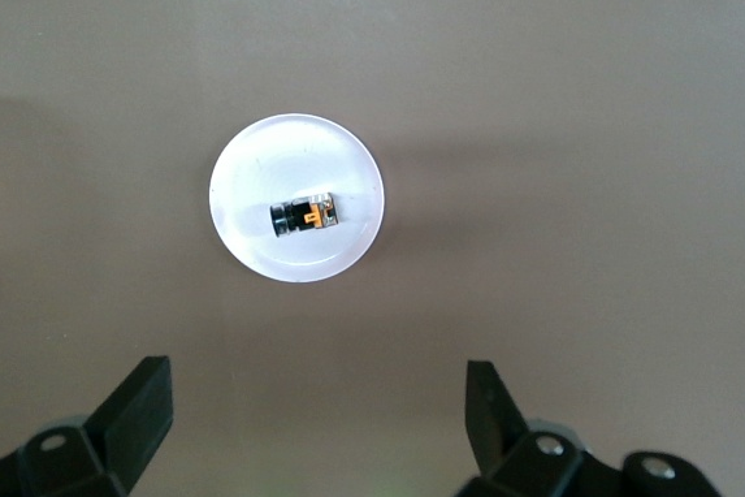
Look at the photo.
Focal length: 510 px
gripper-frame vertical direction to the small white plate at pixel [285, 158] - up
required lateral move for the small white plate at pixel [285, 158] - left
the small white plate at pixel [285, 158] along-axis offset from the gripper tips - 386 millimeters
